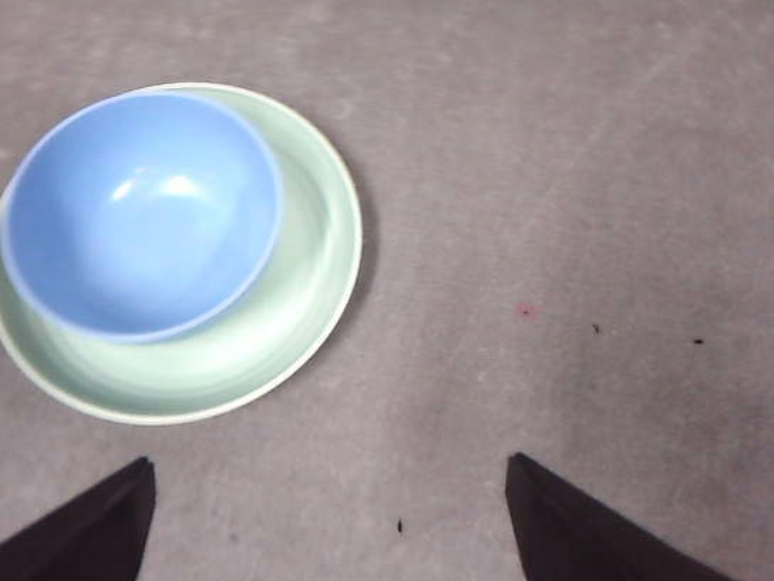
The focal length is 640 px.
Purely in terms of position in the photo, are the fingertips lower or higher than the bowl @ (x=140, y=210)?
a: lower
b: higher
a
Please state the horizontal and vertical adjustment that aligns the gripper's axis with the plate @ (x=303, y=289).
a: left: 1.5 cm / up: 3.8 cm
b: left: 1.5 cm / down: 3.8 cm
b
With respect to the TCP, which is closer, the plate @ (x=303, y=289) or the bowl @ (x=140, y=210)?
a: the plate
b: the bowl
a
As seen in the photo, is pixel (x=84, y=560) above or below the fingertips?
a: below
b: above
a
